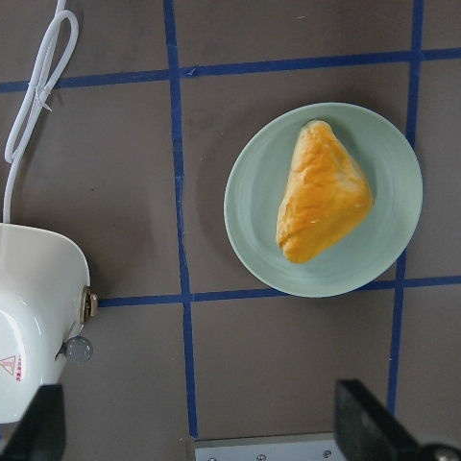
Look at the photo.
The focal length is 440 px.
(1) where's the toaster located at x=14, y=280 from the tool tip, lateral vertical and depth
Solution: 5.2 inches to the left, 0.0 inches up, 7.7 inches forward.
